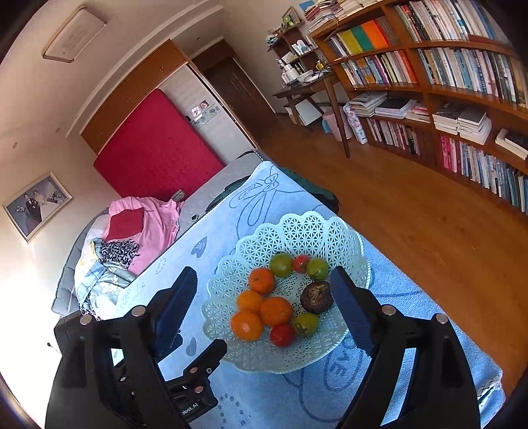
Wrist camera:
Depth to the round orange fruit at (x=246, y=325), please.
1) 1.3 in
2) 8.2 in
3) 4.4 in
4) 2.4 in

2) 8.2 in

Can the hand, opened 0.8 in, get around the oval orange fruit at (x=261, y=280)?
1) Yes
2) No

2) No

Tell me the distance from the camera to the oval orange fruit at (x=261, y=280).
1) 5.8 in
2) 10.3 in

2) 10.3 in

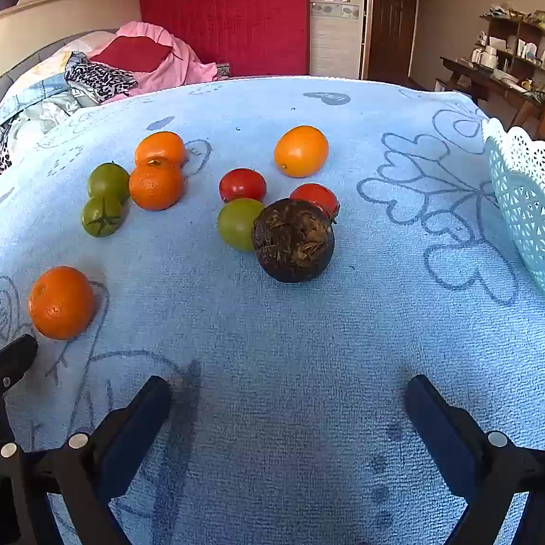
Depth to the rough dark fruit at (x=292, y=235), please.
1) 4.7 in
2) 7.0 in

1) 4.7 in

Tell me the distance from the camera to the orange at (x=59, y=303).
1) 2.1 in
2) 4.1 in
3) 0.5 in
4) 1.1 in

2) 4.1 in

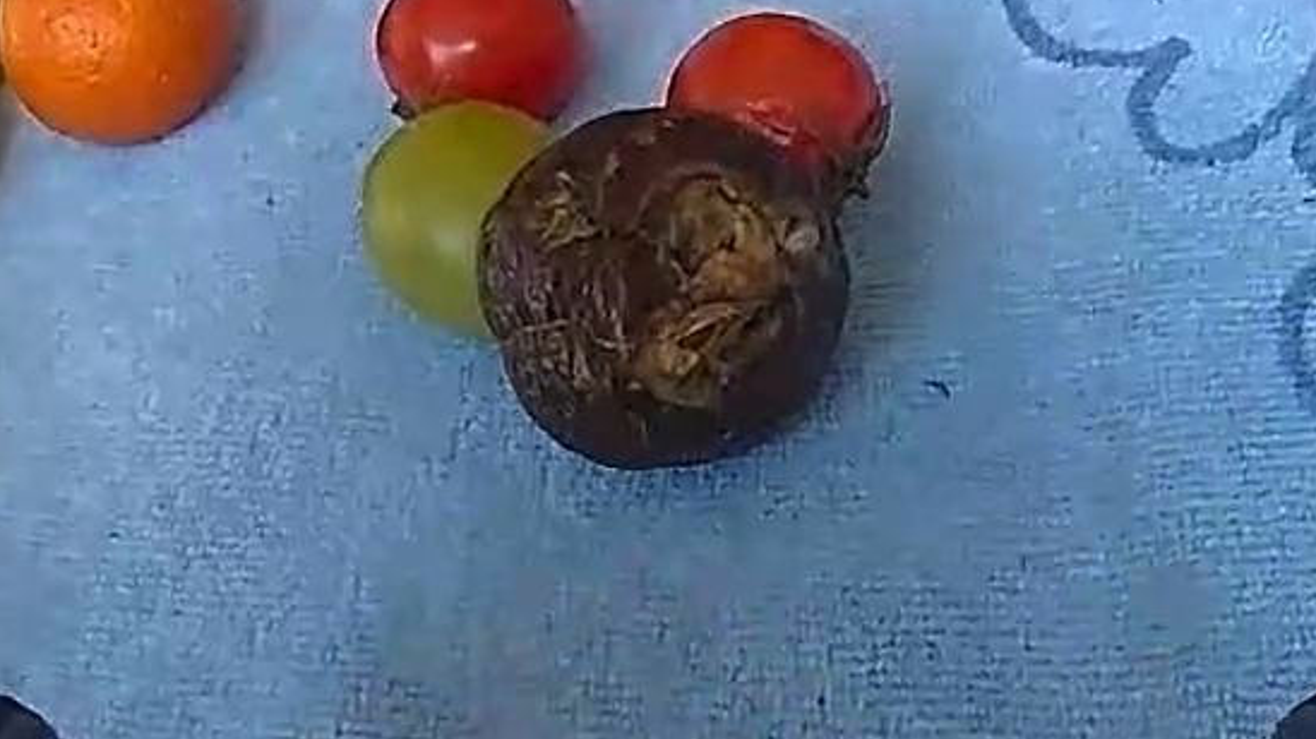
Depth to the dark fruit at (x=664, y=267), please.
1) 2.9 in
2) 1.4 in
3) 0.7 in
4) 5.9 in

4) 5.9 in

